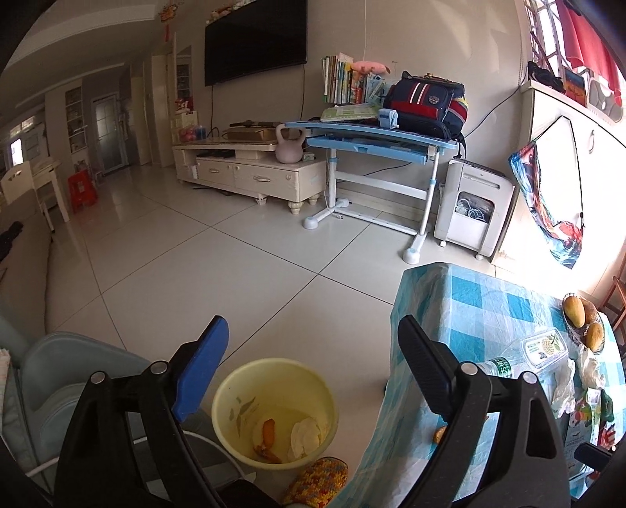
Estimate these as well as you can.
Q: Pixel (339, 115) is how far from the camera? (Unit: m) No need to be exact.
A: Its depth is about 1.02 meters.
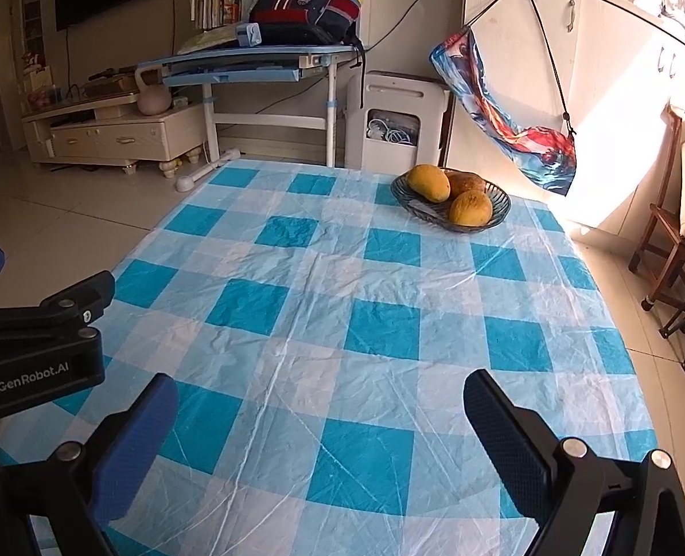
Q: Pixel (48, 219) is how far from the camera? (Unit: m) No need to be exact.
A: Its depth is about 1.20 meters.
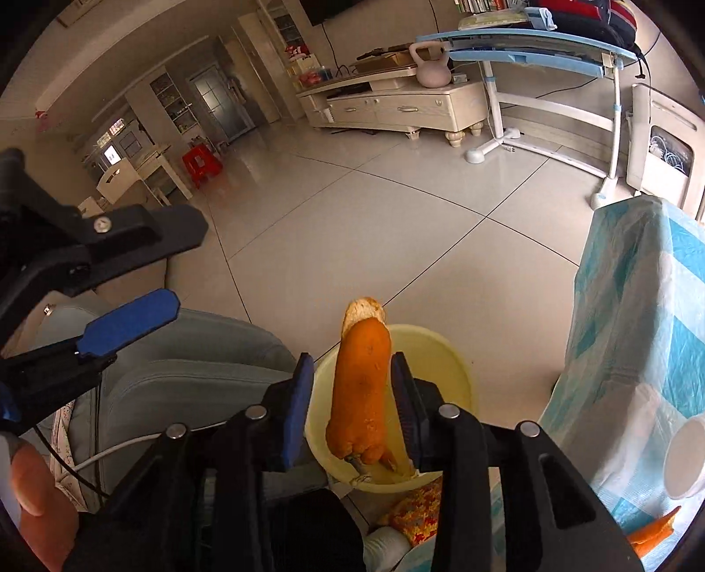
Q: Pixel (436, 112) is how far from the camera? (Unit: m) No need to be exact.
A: Its depth is about 1.01 meters.
